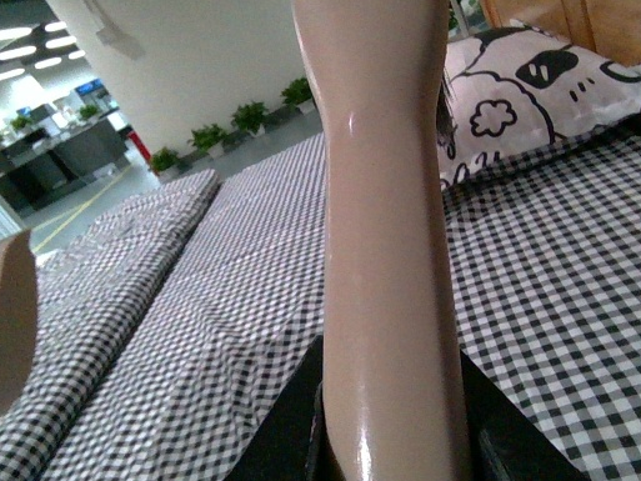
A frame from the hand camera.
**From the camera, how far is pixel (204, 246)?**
About 128.9 cm.

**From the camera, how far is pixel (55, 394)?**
About 83.4 cm.

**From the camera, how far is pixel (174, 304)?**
About 106.7 cm.

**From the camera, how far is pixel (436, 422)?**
About 7.4 cm.

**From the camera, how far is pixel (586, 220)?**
About 64.0 cm.

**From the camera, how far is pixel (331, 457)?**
About 7.6 cm.

